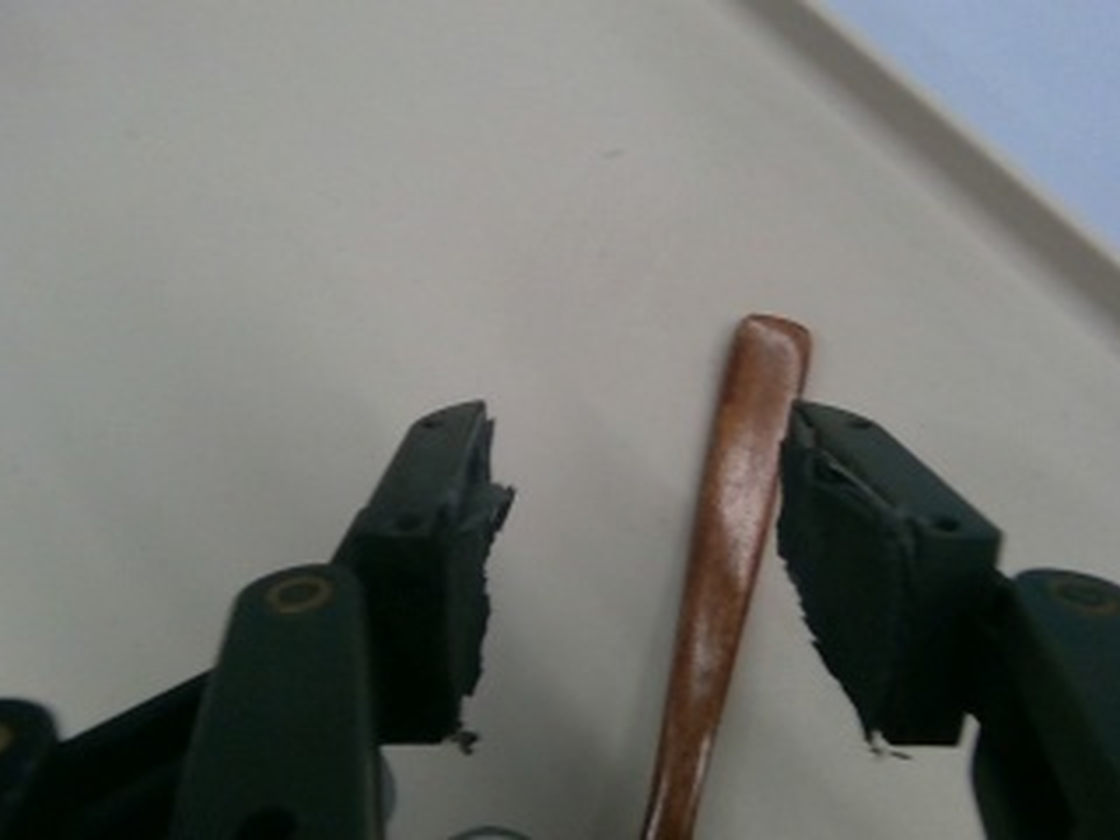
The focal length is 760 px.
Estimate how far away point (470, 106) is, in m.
0.180
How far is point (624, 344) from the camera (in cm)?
16.4
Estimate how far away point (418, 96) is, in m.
0.182
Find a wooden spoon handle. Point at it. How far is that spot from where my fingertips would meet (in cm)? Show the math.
Where the fingertips would meet: pixel (632, 463), depth ≈ 11.2 cm
Wooden spoon handle: pixel (768, 355), depth ≈ 15.7 cm
Ahead = object depth - fingertip depth = 15.7 - 11.2 = 4.5 cm
Right of the fingertips ≈ 3.1 cm
Down from the fingertips ≈ -2.0 cm
Straight-line distance = √(ahead² + right² + down²) = √(4.5² + 3.1² + (-2.0)²) = 5.8 cm
